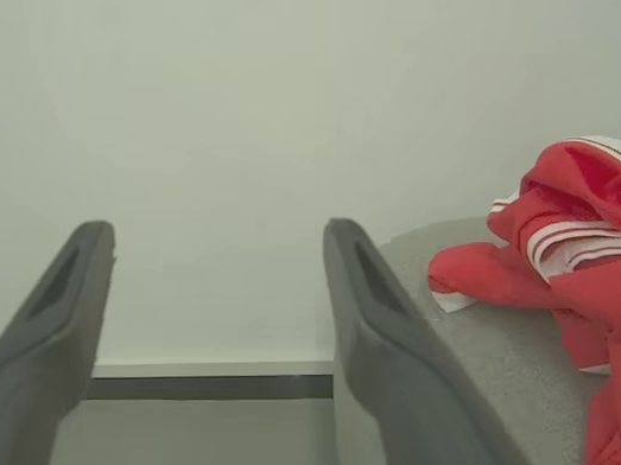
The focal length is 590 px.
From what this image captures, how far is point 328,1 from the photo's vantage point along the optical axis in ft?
1.92

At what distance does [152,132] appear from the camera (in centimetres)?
63.2

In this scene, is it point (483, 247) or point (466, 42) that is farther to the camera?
point (466, 42)

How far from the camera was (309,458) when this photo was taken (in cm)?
72.2

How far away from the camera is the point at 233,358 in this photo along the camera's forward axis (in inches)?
30.31

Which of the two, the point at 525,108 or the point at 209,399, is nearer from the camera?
the point at 525,108

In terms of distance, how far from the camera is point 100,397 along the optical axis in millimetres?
794

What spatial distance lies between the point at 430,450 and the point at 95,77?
2.024 ft

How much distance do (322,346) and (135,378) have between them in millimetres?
262

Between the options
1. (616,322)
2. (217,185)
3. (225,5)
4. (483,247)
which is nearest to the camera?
(616,322)

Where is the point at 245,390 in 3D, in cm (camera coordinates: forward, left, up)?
(79.2, 9.2, -22.0)

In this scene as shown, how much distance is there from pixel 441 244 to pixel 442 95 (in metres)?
0.20

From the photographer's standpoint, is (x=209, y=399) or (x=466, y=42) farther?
(x=209, y=399)

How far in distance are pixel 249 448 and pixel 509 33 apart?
0.57 metres

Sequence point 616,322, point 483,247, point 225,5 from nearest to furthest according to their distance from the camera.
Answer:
point 616,322, point 483,247, point 225,5

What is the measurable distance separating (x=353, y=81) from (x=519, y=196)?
301 mm

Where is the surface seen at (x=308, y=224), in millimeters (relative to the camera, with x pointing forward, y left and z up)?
(690, 5, 9)

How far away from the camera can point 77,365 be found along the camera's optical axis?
0.09m

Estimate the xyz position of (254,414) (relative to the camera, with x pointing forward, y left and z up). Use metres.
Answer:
(0.782, 0.078, -0.249)

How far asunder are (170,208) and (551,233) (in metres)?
0.45

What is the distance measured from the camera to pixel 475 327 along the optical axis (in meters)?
0.40

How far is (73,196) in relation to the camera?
65.9 centimetres

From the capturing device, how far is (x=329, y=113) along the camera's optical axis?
0.64 meters
